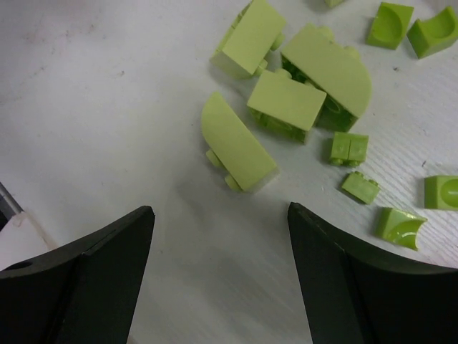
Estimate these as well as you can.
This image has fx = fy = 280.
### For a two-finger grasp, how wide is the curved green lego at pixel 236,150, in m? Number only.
0.024

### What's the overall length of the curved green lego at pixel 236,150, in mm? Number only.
44

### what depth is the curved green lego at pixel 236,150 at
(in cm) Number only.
12.9

